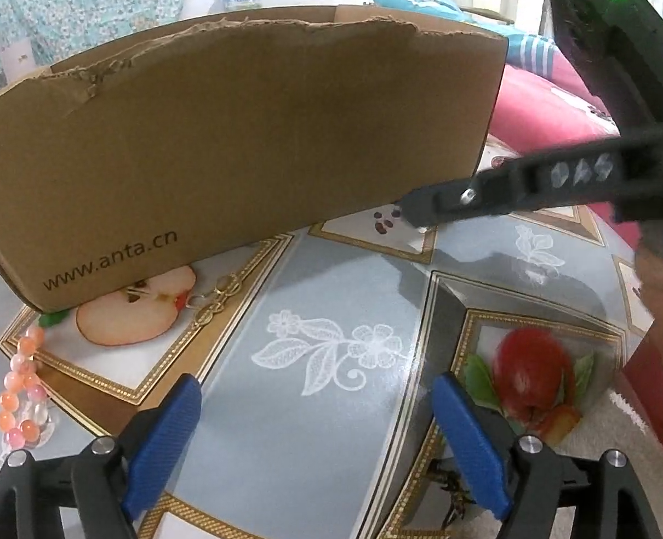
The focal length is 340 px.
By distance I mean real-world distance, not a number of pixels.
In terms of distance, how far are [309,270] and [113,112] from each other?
0.114m

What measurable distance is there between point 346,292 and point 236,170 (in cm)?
7.5

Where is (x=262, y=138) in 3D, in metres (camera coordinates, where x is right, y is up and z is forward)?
(-0.029, 0.057, 0.135)

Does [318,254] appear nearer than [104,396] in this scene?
No

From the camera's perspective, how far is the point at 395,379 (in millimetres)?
125

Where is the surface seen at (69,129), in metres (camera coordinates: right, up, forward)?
(-0.095, 0.054, 0.088)

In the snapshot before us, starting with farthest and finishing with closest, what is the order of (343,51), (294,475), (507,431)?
(343,51) → (294,475) → (507,431)

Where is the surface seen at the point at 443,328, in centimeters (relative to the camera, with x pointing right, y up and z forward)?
(5.0, -2.6, 14.2)

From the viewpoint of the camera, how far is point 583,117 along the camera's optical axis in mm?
338

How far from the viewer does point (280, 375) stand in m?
0.124

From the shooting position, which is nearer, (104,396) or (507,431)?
(507,431)

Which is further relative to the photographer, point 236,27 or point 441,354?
point 441,354

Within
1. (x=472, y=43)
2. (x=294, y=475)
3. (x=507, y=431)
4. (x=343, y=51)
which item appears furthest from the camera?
(x=472, y=43)

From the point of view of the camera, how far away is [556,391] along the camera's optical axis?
0.394 feet

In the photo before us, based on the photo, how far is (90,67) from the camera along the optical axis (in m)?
0.078

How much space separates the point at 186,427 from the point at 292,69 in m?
0.138

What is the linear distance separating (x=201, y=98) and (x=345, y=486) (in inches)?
5.88

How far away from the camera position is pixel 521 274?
168 millimetres

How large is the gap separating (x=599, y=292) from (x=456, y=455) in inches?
6.18

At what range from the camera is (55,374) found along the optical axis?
0.371 feet

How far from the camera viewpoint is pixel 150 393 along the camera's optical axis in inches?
4.51

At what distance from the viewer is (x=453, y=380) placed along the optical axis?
0.345 ft

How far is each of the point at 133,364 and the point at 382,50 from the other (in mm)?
176
